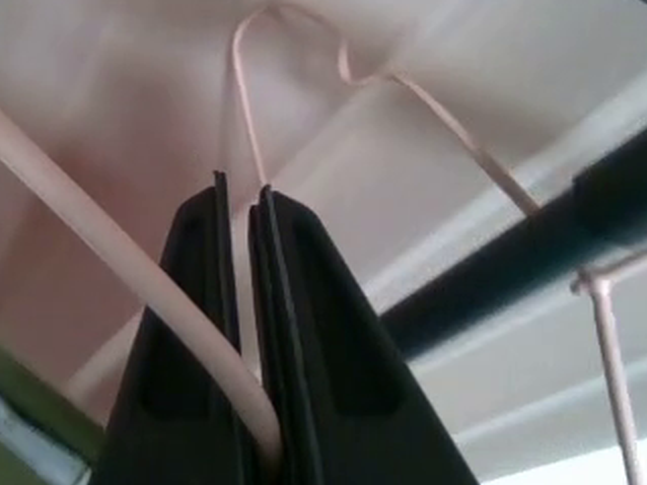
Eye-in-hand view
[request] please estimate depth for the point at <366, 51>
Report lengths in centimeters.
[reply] 42cm
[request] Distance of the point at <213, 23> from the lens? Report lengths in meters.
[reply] 0.38m
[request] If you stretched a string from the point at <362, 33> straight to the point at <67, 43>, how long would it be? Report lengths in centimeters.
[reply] 18cm
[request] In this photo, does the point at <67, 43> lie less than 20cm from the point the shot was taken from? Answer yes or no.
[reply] no
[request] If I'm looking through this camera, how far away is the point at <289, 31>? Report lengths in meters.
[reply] 0.40m
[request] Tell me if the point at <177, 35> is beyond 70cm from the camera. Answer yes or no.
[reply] no
